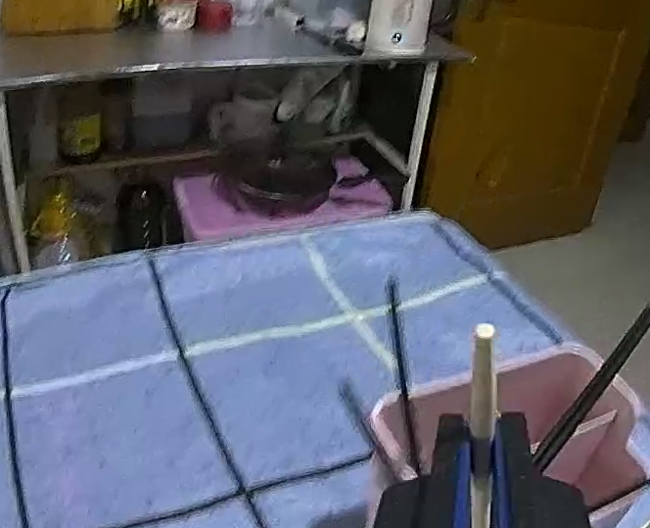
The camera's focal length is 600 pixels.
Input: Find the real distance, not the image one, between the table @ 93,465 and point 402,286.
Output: 0.35 m
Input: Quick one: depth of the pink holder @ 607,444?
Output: 0.33 m
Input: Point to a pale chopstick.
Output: 483,386
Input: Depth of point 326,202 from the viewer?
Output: 1.52 m
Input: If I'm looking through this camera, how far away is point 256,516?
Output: 0.39 m
